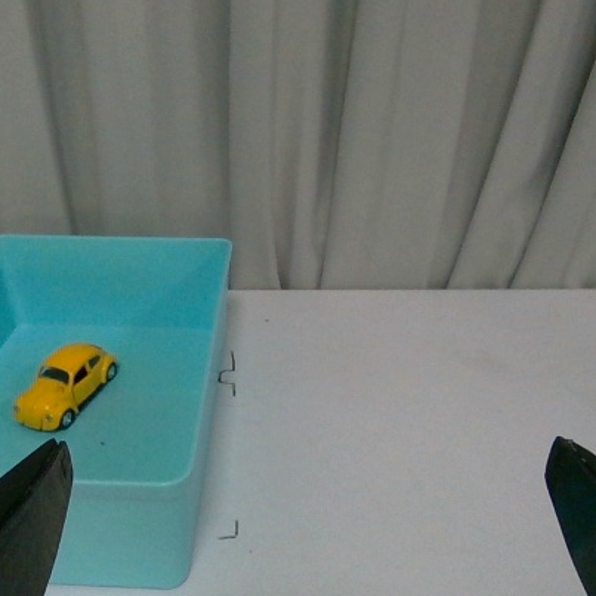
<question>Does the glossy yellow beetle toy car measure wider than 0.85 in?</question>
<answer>yes</answer>
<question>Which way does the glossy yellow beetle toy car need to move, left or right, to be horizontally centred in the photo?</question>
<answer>right</answer>
